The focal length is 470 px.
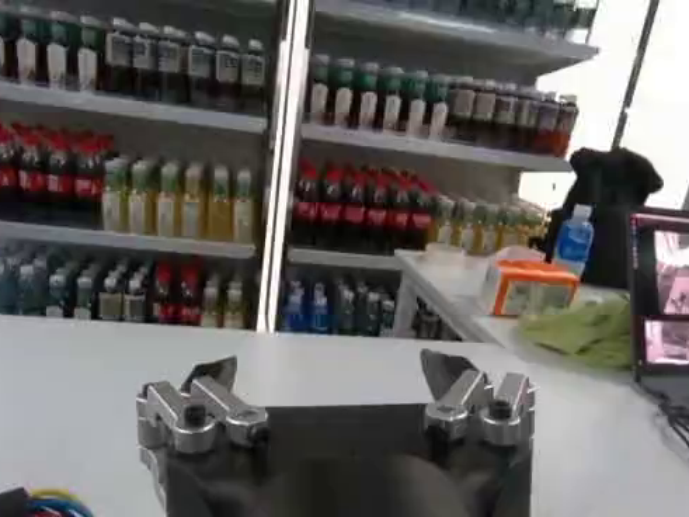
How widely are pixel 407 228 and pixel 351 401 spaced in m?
0.999

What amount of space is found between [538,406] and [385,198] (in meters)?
0.942

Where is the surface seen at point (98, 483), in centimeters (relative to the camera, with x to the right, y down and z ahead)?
(-18.3, 16.7, 33.0)

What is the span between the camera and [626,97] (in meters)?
1.393

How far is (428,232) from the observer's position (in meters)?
1.471

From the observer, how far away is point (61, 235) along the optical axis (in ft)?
4.018

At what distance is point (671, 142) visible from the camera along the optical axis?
224.2cm

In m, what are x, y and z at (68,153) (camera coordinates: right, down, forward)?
(-0.758, -0.286, 1.231)

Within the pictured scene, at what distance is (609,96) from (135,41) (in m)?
1.798

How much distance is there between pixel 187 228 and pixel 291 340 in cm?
81.5

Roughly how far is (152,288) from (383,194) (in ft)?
2.454

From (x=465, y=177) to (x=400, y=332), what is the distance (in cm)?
77.7

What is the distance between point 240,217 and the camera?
52.45 inches

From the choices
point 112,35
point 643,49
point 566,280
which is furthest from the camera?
point 643,49

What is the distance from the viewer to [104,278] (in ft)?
4.509

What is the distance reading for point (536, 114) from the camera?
1461 millimetres

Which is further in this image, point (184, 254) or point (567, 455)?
point (184, 254)

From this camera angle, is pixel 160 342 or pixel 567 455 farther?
pixel 160 342

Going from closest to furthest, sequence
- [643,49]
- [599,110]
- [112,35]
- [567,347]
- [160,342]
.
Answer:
[160,342] < [567,347] < [112,35] < [643,49] < [599,110]

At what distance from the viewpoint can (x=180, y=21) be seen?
4.823ft

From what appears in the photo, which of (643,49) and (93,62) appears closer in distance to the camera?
(93,62)

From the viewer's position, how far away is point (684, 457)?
0.495 meters

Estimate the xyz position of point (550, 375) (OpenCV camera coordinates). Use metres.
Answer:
(0.280, 0.160, 0.642)
